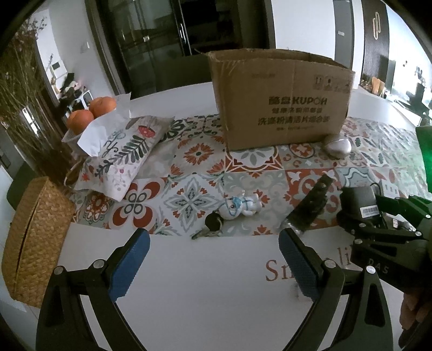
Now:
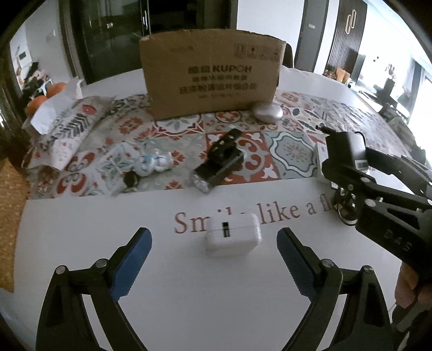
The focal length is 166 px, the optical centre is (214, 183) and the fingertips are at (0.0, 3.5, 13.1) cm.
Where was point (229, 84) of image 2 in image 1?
[305, 116]
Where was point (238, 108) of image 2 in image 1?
[309, 140]
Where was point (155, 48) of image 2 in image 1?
[234, 72]
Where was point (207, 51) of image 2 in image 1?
[288, 81]
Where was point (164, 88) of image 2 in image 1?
[241, 117]
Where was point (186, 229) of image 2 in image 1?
[277, 277]
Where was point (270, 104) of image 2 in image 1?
[339, 137]
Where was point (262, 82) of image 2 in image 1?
[334, 115]
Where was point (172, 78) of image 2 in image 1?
[252, 108]
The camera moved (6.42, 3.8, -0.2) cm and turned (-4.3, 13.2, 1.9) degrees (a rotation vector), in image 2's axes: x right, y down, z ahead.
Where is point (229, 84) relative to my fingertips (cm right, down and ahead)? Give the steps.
In image 1: (305, 116)
Lens distortion: too large to triangulate
Depth ≈ 24.3 cm
Right of the camera ≈ 2.5 cm
Down from the camera ≈ -16.7 cm
From the fingertips = (right, down, depth) - fingertips = (2.5, -16.7, 24.3) - (0.0, 3.5, 13.1) = (2.5, -20.2, 11.2) cm
Would the fingertips close on that exact spot? no
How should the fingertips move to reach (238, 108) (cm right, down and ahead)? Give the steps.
In image 1: (309, 140)
Lens distortion: too large to triangulate
Depth ≈ 29.0 cm
Right of the camera ≈ 4.6 cm
Down from the camera ≈ -14.2 cm
From the fingertips = (right, down, depth) - fingertips = (4.6, -14.2, 29.0) - (0.0, 3.5, 13.1) = (4.6, -17.7, 15.9) cm
Would the fingertips close on that exact spot? no
